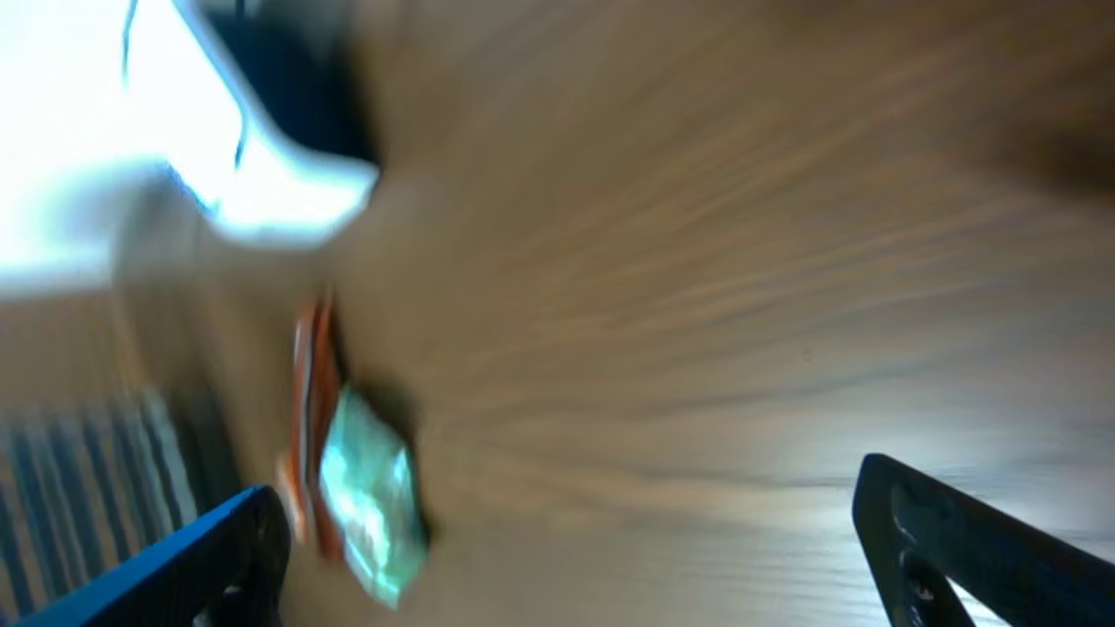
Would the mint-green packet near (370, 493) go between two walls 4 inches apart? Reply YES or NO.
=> YES.
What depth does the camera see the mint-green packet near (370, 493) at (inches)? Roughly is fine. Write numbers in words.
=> Thirteen inches.
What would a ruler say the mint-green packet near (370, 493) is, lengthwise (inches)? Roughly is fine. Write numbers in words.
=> Five inches.
